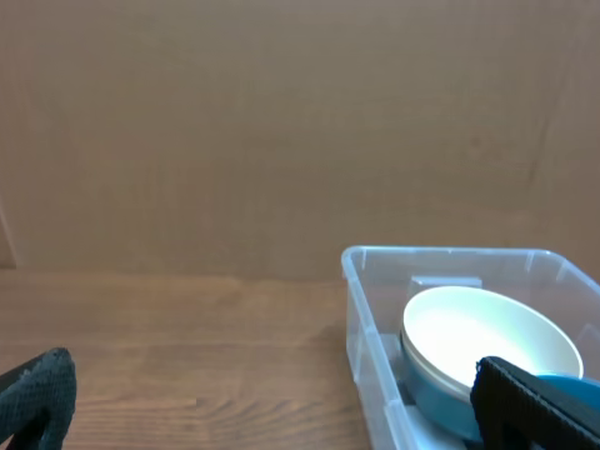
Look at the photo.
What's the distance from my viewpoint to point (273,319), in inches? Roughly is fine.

about 23 in

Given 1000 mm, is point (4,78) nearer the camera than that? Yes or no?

yes

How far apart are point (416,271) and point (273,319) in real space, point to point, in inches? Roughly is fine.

about 8 in

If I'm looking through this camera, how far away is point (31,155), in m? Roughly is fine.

about 0.56 m

